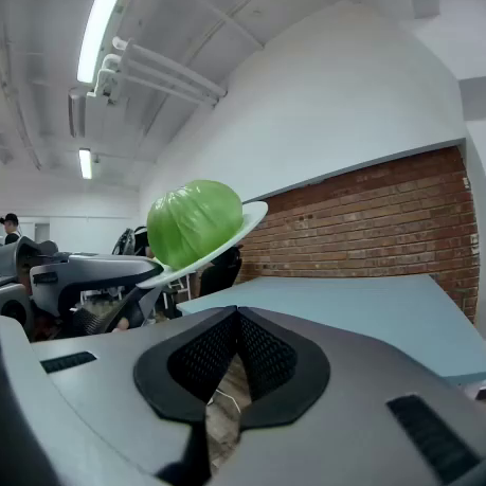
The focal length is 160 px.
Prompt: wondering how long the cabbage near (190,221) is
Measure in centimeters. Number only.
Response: 8.0

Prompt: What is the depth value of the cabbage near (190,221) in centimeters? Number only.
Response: 10.7

